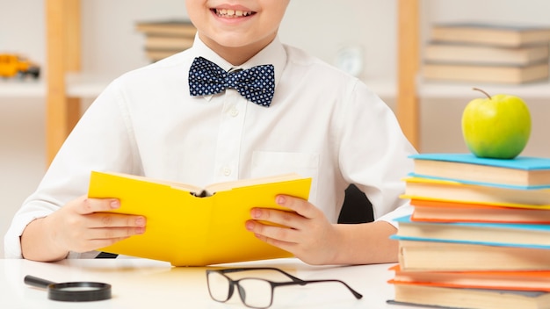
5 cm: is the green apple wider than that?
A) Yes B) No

A

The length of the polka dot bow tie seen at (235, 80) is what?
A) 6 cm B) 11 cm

B

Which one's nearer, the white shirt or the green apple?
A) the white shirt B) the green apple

B

